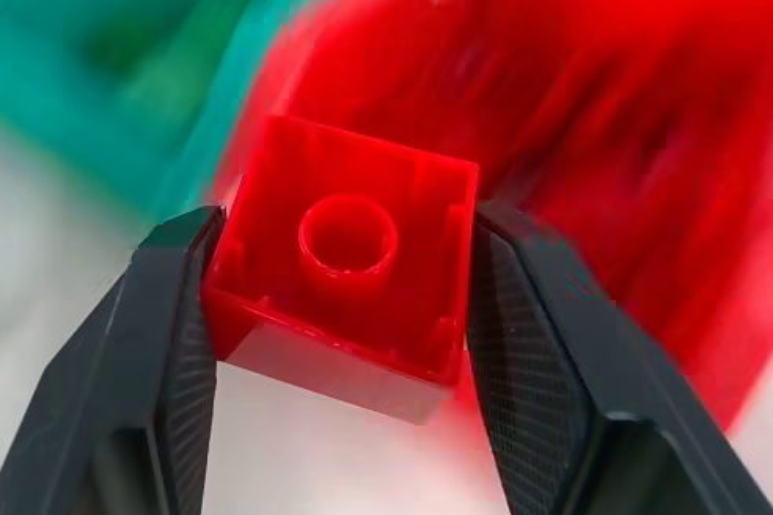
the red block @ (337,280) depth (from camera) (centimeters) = 7.9
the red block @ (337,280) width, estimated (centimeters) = 3.2
